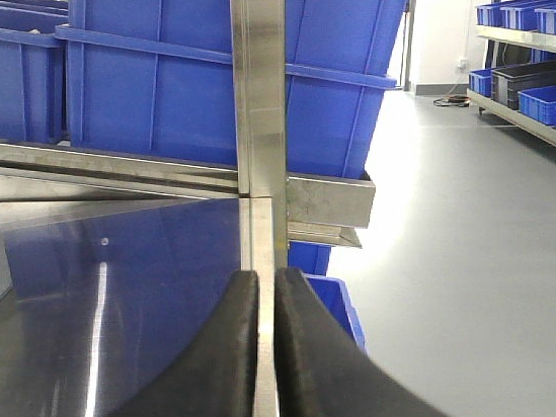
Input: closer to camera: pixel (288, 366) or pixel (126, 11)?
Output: Pixel (288, 366)
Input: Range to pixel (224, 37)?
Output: 67.1 cm
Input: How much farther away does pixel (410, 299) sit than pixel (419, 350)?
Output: 25.0 cm
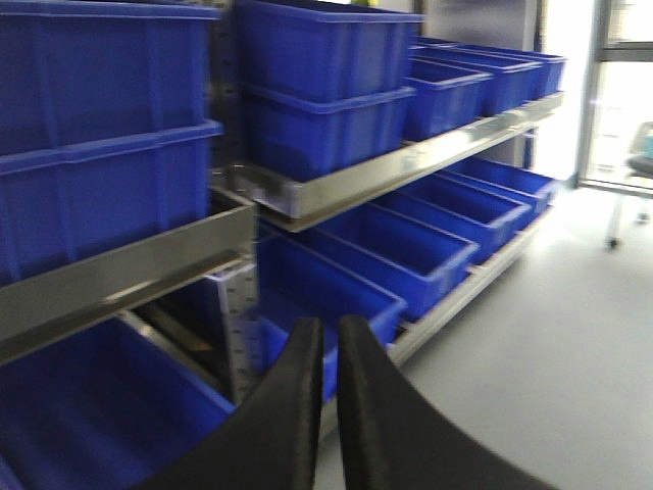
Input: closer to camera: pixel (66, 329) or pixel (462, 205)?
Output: Pixel (66, 329)
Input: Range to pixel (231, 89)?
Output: 97.5 cm
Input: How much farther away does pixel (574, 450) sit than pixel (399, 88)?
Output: 19.7 cm
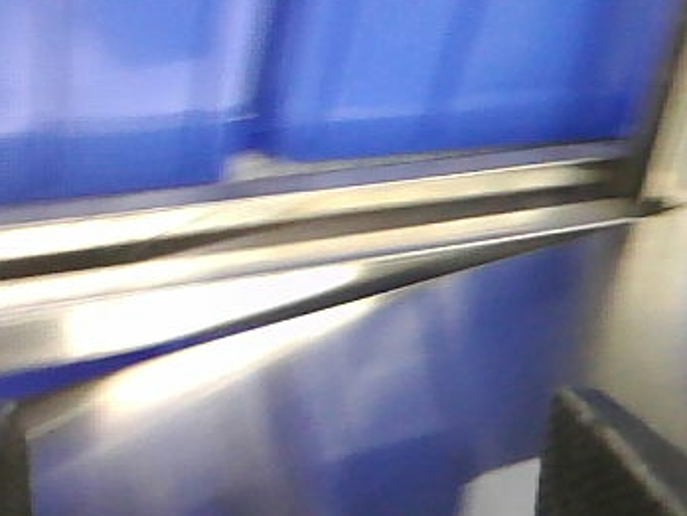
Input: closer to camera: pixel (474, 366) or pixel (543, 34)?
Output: Pixel (474, 366)
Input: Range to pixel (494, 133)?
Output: 75.4 cm
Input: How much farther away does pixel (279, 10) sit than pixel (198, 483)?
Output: 11.5 cm
